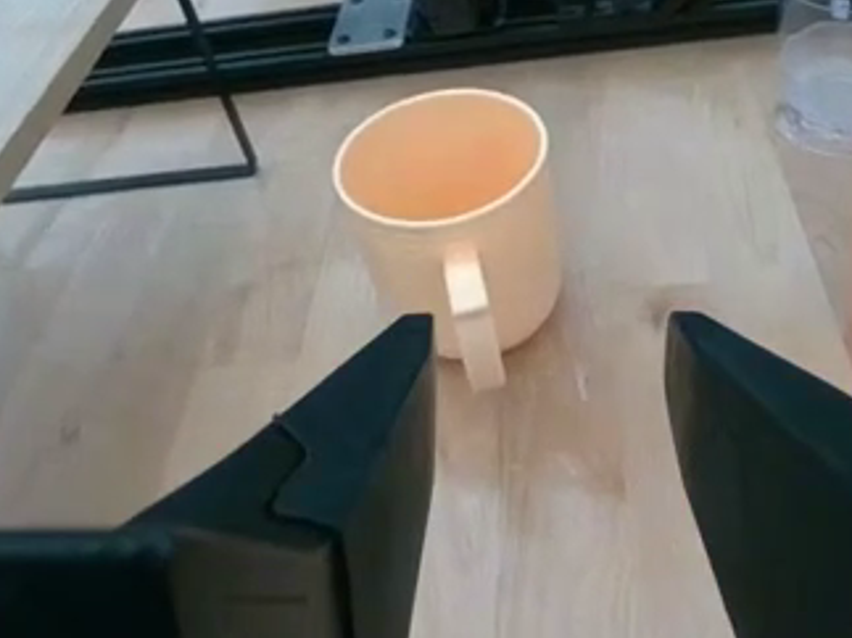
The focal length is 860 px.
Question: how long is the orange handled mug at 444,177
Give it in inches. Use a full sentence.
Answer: The object referred to as the orange handled mug at 444,177 is roughly 4.5 inches long.

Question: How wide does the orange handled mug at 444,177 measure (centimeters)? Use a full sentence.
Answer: The orange handled mug at 444,177 is approximately 7.6 centimeters in width.

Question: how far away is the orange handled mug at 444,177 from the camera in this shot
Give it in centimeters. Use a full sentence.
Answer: The orange handled mug at 444,177 sits 38.0 centimeters from the camera.

